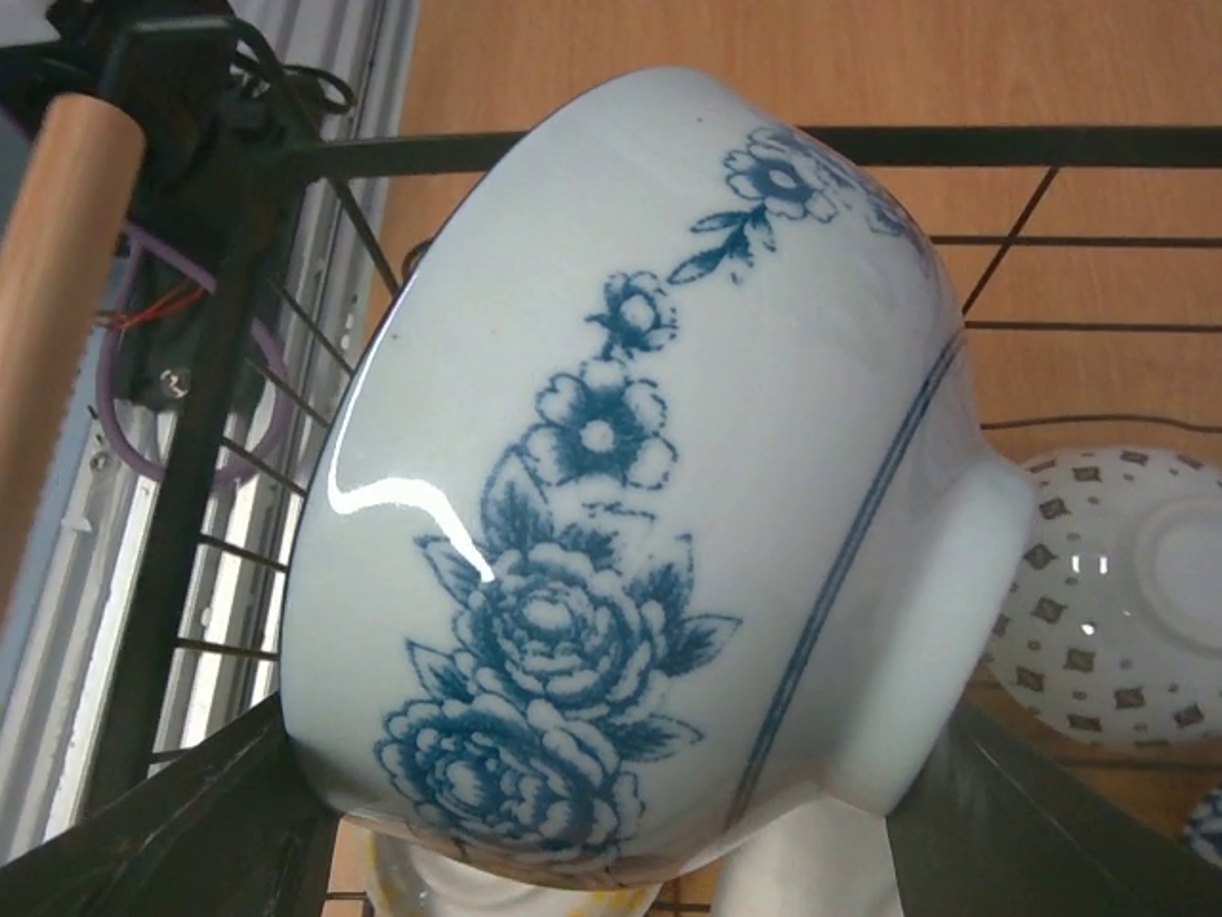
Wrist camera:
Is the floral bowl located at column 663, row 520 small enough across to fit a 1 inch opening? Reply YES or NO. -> NO
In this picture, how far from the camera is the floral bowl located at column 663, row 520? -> 2.6 inches
